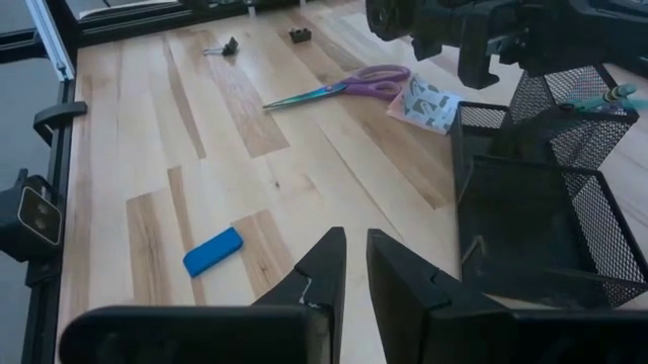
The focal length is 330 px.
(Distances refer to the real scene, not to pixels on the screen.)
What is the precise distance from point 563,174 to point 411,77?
25.0 cm

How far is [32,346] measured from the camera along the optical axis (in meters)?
0.24

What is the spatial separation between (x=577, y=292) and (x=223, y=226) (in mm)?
281

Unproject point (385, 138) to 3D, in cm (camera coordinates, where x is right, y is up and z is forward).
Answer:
(6.9, 5.4, 38.0)

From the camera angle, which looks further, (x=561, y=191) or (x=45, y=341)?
(x=561, y=191)

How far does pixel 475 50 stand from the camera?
0.737 feet

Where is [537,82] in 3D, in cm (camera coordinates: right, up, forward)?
(18.7, 9.0, 28.7)

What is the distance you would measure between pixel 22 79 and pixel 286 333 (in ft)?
2.20

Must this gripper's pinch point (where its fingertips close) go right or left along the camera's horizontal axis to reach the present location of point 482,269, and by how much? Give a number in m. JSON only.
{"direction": "right", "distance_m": 0.102}

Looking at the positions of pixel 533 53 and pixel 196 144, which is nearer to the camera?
pixel 533 53

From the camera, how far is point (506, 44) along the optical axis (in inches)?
9.39

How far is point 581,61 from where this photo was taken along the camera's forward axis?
232 millimetres

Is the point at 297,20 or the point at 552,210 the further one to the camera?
the point at 297,20

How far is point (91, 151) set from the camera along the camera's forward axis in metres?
0.38

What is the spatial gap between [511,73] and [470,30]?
1.003 ft

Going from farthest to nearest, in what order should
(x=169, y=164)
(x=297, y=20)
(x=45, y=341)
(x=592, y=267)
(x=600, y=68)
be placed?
(x=297, y=20) → (x=169, y=164) → (x=600, y=68) → (x=592, y=267) → (x=45, y=341)

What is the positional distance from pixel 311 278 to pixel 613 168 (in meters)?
0.41

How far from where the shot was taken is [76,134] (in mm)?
399

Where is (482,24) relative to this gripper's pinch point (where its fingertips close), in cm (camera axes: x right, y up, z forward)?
(9.3, 12.4, 10.5)

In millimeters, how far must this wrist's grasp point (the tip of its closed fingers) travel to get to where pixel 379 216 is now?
201

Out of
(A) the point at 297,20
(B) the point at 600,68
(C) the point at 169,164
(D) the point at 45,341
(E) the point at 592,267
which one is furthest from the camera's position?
(A) the point at 297,20

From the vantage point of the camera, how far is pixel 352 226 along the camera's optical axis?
0.30m

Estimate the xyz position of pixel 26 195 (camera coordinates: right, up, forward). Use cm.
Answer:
(-24.7, -0.9, 26.9)

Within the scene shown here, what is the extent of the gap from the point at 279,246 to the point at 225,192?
0.09m

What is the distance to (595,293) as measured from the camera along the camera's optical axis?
0.22 meters

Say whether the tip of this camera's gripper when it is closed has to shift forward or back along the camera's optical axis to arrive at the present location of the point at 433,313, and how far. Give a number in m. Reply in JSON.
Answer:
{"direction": "back", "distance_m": 0.052}

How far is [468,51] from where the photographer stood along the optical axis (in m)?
0.23
